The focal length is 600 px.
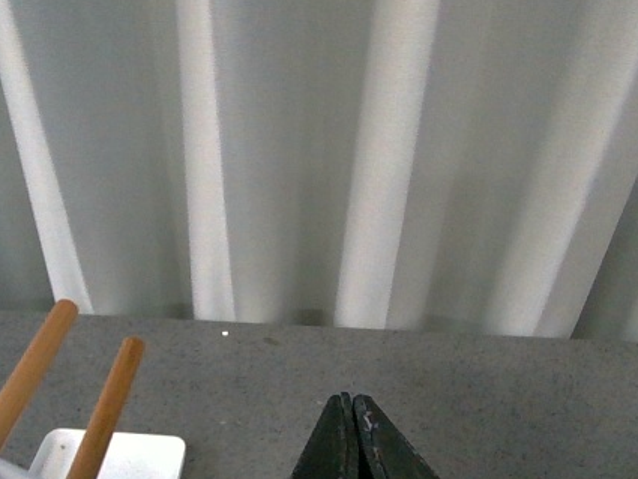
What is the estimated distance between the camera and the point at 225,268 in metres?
0.55

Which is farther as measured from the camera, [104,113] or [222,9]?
[104,113]

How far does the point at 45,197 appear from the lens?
0.51m

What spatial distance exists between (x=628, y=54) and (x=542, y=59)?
0.06m

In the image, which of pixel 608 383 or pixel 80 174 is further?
pixel 608 383

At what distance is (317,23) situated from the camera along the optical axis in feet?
1.53

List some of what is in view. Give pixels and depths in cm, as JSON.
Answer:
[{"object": "desktop", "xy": [527, 404], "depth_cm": 52.4}]

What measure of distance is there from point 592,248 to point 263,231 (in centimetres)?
29.9

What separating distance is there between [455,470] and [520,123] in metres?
0.29

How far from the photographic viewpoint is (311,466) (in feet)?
0.25

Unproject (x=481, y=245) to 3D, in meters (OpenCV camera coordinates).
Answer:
(0.159, 0.007, 0.600)

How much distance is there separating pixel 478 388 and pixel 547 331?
11.7 centimetres

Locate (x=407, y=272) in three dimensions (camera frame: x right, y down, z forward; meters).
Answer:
(0.083, 0.032, 0.570)

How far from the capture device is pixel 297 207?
54.8cm

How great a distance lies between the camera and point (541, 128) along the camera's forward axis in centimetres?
52.5

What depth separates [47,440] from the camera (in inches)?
17.43

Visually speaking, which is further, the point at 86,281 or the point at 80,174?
the point at 86,281

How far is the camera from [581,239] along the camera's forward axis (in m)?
0.54
